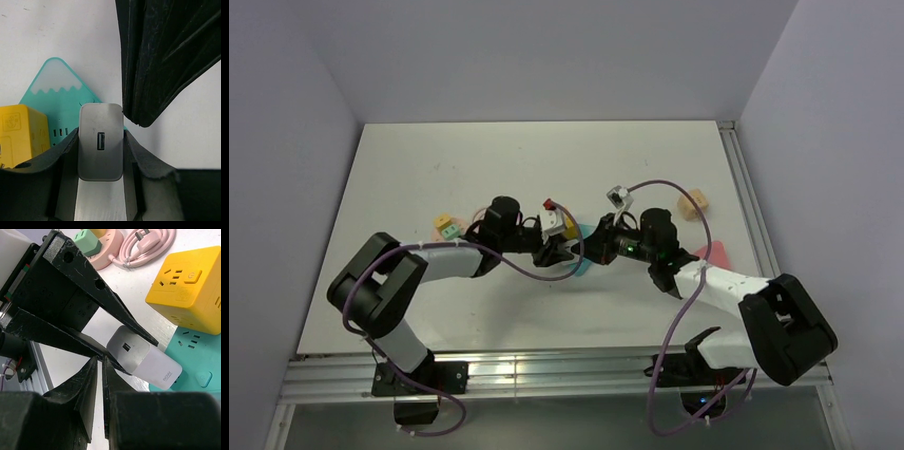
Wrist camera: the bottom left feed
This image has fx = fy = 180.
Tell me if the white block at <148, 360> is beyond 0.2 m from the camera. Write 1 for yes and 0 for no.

0

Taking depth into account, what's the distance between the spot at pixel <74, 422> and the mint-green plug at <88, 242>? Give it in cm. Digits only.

35.6

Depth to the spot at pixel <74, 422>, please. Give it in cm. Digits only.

7.6

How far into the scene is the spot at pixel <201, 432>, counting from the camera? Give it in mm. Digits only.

30

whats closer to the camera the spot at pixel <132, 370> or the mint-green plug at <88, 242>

spot at pixel <132, 370>

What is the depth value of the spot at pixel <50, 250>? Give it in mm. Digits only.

120

